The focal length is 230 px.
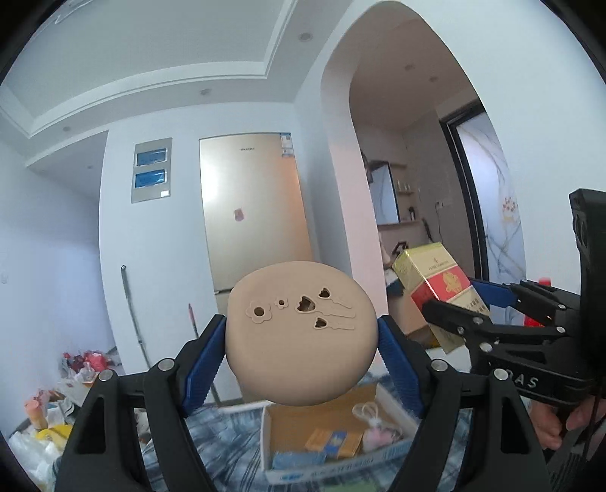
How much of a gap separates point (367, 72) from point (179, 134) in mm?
1514

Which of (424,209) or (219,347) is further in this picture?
(424,209)

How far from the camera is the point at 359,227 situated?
4.524 ft

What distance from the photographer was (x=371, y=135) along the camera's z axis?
1.995 meters

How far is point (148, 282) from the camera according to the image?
1.352m

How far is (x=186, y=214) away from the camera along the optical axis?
1.466m

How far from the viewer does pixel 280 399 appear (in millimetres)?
86

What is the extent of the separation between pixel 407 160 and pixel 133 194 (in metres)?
2.518

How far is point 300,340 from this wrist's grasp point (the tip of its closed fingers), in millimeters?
33

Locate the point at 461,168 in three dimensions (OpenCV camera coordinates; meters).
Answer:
(1.420, -0.775, 1.617)

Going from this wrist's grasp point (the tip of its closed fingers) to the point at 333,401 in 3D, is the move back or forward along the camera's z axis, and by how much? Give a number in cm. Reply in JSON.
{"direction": "forward", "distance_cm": 26.8}

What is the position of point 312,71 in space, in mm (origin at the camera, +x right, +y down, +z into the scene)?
(73, -1365, 1333)

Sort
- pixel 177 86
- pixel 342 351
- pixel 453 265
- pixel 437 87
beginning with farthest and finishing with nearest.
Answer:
pixel 437 87, pixel 177 86, pixel 453 265, pixel 342 351

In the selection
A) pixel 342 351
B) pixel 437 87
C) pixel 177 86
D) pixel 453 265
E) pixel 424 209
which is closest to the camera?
pixel 342 351

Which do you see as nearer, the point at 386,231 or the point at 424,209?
the point at 386,231

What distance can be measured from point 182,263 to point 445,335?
159.9cm

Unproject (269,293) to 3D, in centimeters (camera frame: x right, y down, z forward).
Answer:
(-1.7, 1.9, 11.4)

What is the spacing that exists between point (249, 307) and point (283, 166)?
1.184m

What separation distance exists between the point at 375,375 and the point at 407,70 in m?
1.926

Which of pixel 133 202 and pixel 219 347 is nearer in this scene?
pixel 219 347

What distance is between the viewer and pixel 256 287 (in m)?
0.116

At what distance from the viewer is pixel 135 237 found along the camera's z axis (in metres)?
1.335

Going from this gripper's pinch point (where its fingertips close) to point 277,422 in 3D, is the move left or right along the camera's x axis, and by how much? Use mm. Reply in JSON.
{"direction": "left", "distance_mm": 49}

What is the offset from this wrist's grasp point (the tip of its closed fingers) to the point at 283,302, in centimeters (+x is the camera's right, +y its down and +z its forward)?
(-0.9, -1.2, -1.9)

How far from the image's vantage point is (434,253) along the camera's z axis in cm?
17.6

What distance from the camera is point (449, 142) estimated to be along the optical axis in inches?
64.74

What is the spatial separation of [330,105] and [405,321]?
159.1 centimetres
